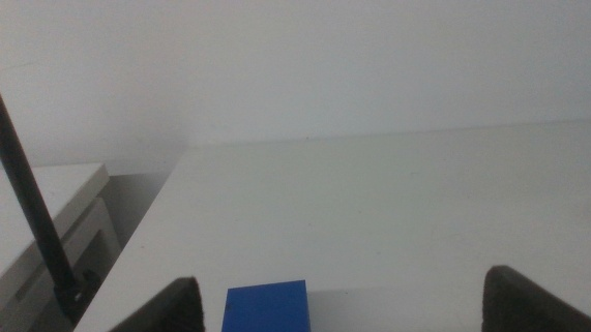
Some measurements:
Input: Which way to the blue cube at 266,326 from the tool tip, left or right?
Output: Left.
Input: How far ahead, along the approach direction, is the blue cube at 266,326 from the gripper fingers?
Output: 13 centimetres.
